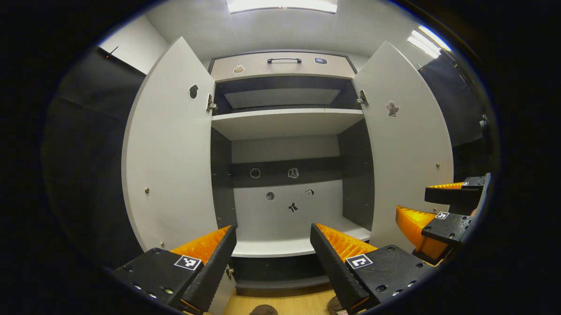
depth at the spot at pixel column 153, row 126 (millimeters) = 166
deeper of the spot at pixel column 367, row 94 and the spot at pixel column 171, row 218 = spot at pixel column 367, row 94
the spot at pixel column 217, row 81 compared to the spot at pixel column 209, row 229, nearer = spot at pixel column 209, row 229
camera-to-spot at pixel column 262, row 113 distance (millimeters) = 408
